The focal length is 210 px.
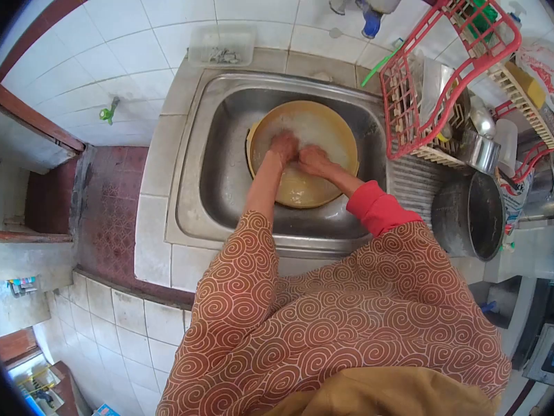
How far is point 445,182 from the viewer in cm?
48.1

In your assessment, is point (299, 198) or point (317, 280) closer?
point (317, 280)

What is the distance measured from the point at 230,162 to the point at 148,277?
366mm

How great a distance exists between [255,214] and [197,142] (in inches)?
10.03

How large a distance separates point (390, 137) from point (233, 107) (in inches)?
16.73

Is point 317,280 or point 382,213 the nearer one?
point 382,213

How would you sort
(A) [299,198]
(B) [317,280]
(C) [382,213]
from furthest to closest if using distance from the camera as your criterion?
(A) [299,198], (B) [317,280], (C) [382,213]

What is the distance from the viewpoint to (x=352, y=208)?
38.1 centimetres

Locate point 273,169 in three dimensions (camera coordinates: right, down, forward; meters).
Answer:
(-0.006, -0.074, 0.408)

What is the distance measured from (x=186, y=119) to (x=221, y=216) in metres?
0.256

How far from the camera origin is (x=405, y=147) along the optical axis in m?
0.391

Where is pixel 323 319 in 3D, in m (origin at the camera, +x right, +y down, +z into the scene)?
(0.055, 0.136, 0.231)

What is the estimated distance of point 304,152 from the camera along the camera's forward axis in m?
0.486

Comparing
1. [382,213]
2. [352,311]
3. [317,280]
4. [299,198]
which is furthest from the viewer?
[299,198]

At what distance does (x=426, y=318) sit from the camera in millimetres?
164

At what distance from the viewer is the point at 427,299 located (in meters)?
0.193

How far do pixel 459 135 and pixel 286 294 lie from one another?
637 millimetres

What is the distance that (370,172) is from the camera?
557mm

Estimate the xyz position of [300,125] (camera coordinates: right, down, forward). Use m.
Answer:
(0.059, -0.210, 0.516)

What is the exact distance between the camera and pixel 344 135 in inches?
19.33

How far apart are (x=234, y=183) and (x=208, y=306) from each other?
1.345ft

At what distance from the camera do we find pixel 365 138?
568 millimetres
